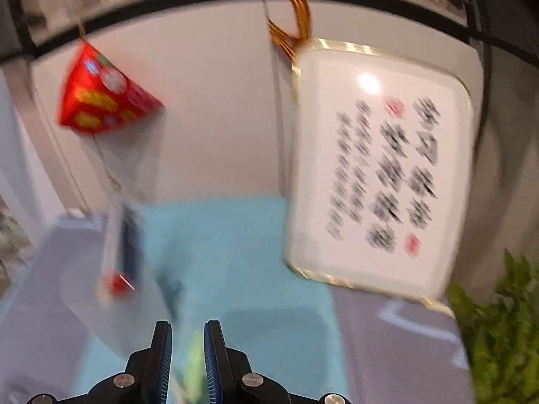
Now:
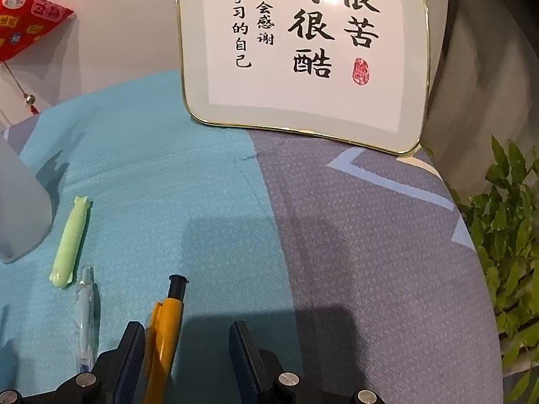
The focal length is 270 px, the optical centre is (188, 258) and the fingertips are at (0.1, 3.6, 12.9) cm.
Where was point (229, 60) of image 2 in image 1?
[326, 229]
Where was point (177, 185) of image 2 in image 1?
[275, 322]
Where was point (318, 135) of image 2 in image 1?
[375, 291]
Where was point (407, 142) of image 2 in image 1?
[435, 294]
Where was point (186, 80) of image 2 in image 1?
[292, 240]
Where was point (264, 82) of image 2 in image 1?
[346, 249]
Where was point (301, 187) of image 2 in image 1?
[360, 334]
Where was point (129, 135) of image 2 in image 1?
[235, 269]
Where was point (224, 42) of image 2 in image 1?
[325, 214]
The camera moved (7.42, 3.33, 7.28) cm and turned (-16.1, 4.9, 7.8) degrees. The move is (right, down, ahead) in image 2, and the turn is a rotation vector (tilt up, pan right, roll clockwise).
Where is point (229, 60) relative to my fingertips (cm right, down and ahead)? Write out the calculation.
In image 1: (326, 229)
Lens distortion: too large to triangulate
Depth by eye ≈ 15.7 cm
Right of the camera ≈ 3.0 cm
Down from the camera ≈ -14.5 cm
Offset = (right, down, depth) - fingertips = (3.0, -14.5, 15.7) - (0.1, 3.6, 12.9) = (2.9, -18.1, 2.8) cm
If I closed now, would that point be between the fingertips? no
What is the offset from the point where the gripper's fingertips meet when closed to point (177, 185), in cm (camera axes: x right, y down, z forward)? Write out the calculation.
In image 1: (275, 322)
Lens distortion: too large to triangulate
Depth by eye ≈ 17.5 cm
Right of the camera = (x - centre x) × depth / focal length = (177 - 188) × 17.5 / 270 = -0.7 cm
Down from the camera = (y - centre y) × depth / focal length = (185 - 258) × 17.5 / 270 = -4.7 cm
Offset = (right, down, depth) - fingertips = (-0.7, -4.7, 17.5) - (0.1, 3.6, 12.9) = (-0.8, -8.3, 4.6) cm
If I closed now, would that point be between the fingertips? no
